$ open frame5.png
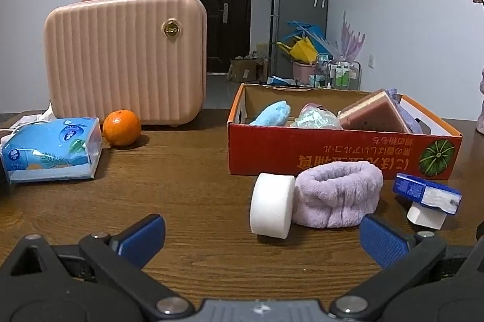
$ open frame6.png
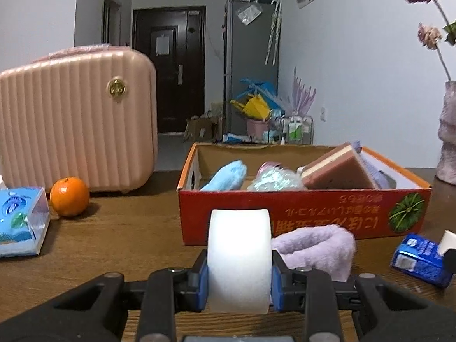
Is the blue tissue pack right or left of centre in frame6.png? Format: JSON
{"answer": "left"}
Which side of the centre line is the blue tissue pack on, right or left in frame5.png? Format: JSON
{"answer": "left"}
